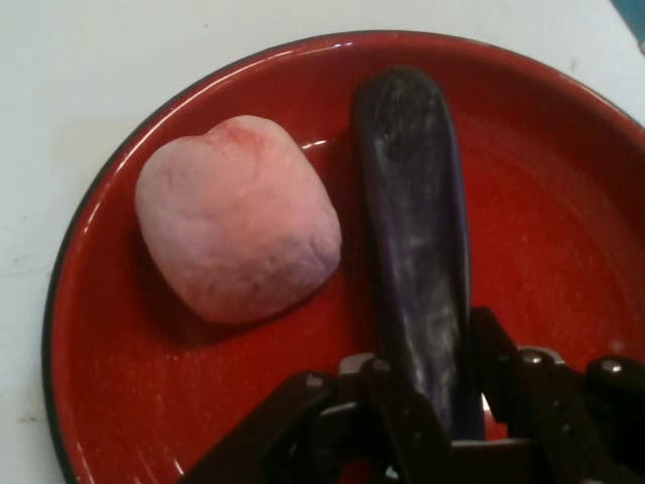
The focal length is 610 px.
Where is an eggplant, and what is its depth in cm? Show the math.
Pixel: (435, 276)
Endpoints: (378, 260), (469, 248)
Size in the image = √((469 − 378)² + (260 − 248)²) = 92 px
Actual size ≈ 3.0 cm
Distance from the camera = focal length × actual size ÷ size in the image = 610 × 3.0 ÷ 92 = 19.9 cm
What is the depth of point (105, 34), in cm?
30.6
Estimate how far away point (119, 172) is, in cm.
23.0
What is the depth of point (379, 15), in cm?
32.0
